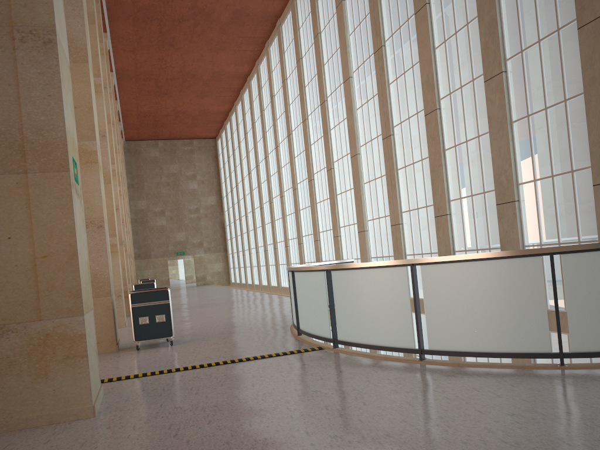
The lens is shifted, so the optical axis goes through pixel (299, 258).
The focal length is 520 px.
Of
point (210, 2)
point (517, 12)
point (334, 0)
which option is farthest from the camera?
point (210, 2)

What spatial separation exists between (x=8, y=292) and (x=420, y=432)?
5730 mm

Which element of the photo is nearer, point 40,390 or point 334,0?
point 40,390

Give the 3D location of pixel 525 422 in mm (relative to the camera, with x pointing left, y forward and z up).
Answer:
(-2381, 5466, -1726)

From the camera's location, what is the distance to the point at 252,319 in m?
18.5

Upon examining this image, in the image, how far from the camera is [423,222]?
1883 centimetres

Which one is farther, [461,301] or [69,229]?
[461,301]

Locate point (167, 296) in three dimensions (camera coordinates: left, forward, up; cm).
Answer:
(351, 1370, -98)

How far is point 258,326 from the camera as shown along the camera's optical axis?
16.2 metres

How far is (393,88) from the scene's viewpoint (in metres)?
20.0

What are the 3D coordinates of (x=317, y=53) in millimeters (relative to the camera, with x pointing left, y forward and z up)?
(-904, 27109, 10738)

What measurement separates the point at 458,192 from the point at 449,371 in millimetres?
9881

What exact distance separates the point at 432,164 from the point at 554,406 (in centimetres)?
1283

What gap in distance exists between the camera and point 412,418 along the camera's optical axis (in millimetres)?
5974

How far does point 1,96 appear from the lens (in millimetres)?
7201

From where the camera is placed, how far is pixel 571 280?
7.52 metres

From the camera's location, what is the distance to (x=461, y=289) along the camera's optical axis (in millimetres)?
8319

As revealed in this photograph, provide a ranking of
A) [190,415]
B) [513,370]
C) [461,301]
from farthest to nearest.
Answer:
1. [461,301]
2. [513,370]
3. [190,415]

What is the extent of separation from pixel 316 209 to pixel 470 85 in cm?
1501

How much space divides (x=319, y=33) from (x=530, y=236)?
17732mm

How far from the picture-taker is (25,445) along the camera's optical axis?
637 cm

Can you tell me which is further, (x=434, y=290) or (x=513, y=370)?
(x=434, y=290)

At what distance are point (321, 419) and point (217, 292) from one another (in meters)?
35.9
